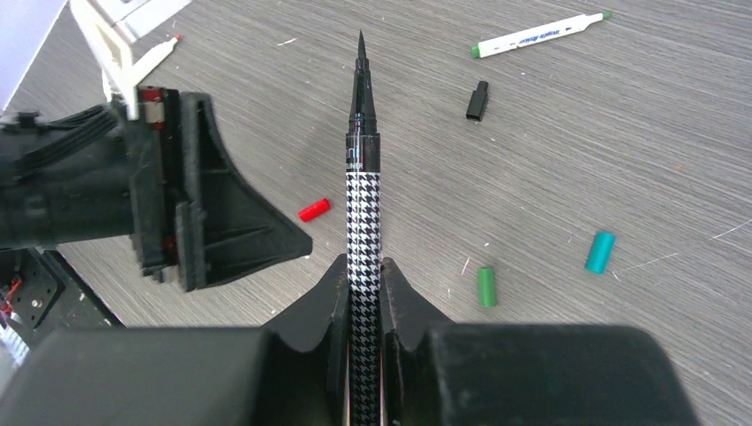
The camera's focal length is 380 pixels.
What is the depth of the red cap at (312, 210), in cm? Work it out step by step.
True size ≈ 3.2 cm
Opposite edges: (300, 218), (329, 202)
Apparent size = √((329 - 300)² + (218 - 202)²) = 33 px
Depth = focal length · true size / apparent size = 380 · 3.2 / 33 = 36.8 cm
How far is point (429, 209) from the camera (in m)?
0.340
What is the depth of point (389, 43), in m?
0.382
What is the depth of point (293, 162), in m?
0.396
